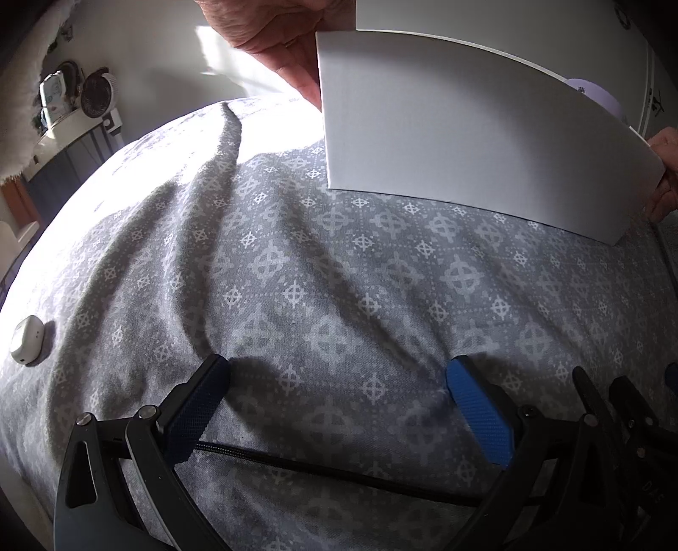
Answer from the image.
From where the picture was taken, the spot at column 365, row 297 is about 0.130 metres away.
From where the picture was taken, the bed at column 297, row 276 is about 0.135 metres away.
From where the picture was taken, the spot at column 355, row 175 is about 0.173 metres away.
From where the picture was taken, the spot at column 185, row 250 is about 0.142 metres away.
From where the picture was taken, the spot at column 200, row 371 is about 0.092 metres away.
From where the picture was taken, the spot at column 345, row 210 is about 0.168 metres away.
